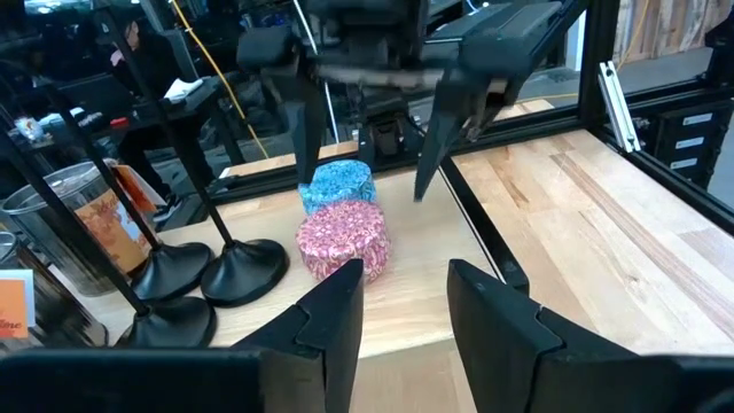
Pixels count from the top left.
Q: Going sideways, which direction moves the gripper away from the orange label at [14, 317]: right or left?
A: right
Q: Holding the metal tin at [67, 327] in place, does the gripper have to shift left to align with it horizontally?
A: yep
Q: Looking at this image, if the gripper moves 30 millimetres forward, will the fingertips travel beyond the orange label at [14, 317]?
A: nope
